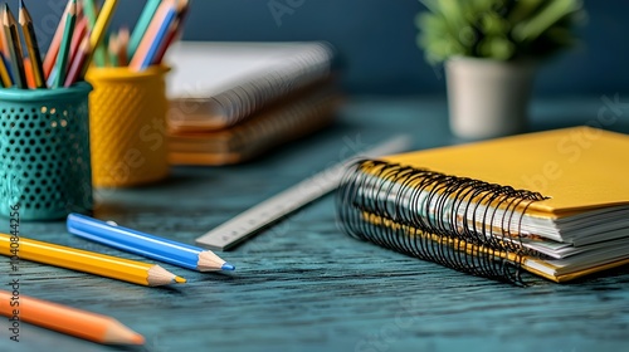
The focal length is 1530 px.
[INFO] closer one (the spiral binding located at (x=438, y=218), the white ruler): spiral binding
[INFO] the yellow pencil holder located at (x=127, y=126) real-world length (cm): 8.0
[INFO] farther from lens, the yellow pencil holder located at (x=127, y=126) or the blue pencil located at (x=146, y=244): yellow pencil holder
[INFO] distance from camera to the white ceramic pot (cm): 116.3
